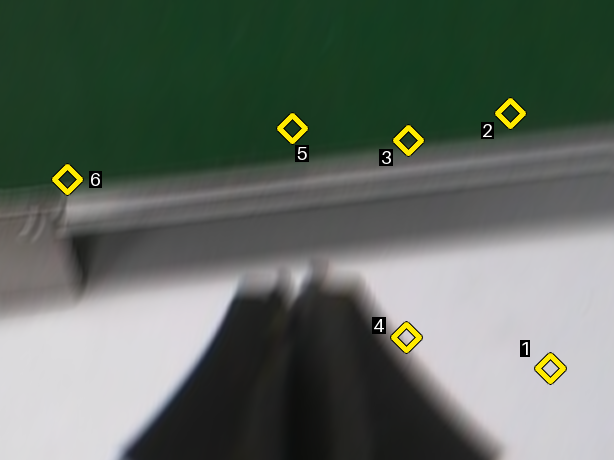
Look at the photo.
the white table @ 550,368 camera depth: 39.1 cm
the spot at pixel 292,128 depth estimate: 35.9 cm
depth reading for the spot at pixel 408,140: 35.7 cm
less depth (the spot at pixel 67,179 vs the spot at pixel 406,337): the spot at pixel 67,179
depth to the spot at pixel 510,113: 36.5 cm
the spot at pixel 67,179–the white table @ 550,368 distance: 20.0 cm
